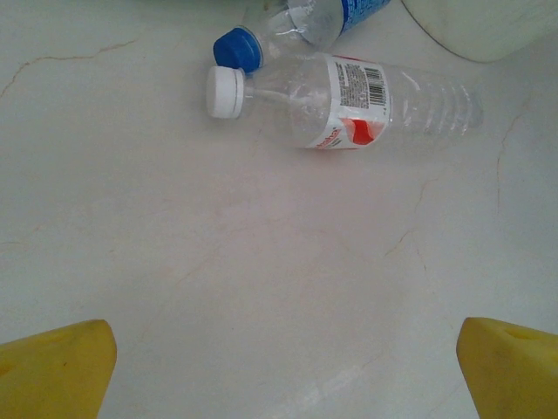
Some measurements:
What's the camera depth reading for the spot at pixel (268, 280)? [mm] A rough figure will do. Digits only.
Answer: 245
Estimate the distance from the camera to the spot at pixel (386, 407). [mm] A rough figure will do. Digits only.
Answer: 261
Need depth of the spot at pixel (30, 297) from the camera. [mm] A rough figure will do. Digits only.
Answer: 190
